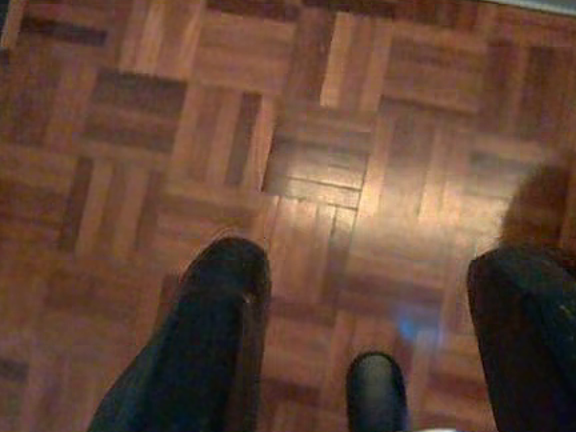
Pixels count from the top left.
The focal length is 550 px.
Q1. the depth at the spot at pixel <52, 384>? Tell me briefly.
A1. In camera coordinates, the spot at pixel <52, 384> has a depth of 26.6 inches.

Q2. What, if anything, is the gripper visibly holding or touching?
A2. Nothing visible

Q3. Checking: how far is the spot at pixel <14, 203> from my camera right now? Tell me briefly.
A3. The distance between the lens and the spot at pixel <14, 203> is 27.9 inches.

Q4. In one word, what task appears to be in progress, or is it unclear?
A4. Unclear

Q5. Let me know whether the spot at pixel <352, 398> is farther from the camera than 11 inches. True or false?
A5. true

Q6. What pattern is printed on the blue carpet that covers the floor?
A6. The floor is not covered by a blue carpet; it is bare brown wooden parquet.

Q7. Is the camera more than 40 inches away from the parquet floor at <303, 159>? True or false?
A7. false

